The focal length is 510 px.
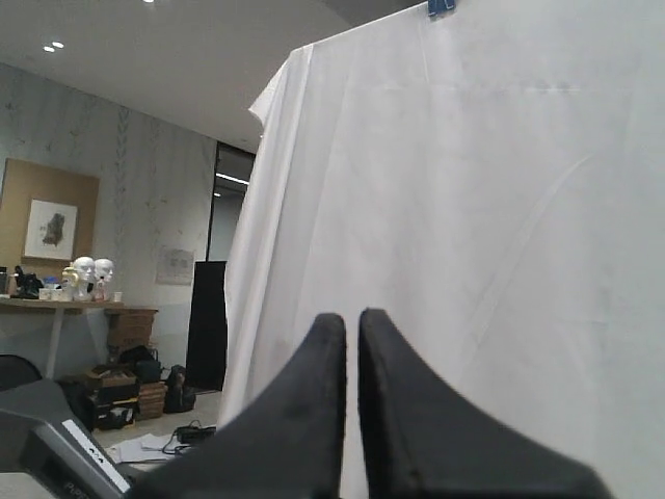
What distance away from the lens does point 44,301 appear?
12.027 ft

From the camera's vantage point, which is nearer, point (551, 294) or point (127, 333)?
point (551, 294)

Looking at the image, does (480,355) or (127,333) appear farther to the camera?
(127,333)

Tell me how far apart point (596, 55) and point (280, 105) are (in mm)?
601

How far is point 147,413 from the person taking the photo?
429.1cm

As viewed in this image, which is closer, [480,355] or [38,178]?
[480,355]

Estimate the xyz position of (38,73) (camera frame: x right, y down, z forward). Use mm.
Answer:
(-2475, -1316, 4376)

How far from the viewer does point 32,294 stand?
3.759 metres

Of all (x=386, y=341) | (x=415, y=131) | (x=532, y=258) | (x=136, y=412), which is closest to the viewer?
(x=386, y=341)

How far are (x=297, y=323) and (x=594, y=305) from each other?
0.518 m

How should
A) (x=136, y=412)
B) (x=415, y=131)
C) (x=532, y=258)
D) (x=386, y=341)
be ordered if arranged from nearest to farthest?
1. (x=386, y=341)
2. (x=532, y=258)
3. (x=415, y=131)
4. (x=136, y=412)

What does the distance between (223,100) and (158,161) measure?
1.047m

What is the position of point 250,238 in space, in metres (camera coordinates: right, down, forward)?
(-0.171, 0.021, 1.083)

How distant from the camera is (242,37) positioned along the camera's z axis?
363.5cm

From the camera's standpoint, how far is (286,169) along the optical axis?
104.8 centimetres

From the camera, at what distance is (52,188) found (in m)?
4.366

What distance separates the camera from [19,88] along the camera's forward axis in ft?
13.971

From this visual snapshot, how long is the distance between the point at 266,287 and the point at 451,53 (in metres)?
0.568

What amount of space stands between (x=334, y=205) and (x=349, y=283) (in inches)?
6.20

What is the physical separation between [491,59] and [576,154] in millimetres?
228

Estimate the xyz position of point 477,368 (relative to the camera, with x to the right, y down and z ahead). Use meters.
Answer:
(0.226, 0.217, 0.798)

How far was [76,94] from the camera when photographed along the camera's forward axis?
4614 mm

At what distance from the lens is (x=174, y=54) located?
12.879 ft
